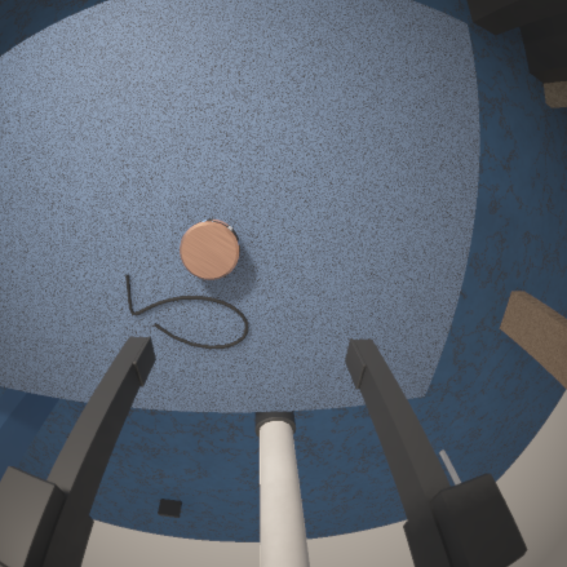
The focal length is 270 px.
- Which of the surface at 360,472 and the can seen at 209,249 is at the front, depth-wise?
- The can seen at 209,249.
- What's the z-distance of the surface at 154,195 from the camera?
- 362mm.
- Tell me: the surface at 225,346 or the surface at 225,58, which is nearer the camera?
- The surface at 225,58.
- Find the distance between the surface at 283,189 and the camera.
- 380mm.
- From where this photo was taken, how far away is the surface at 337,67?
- 317mm.
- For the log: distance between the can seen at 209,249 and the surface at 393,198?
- 289mm.
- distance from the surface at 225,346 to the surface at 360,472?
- 2481mm.
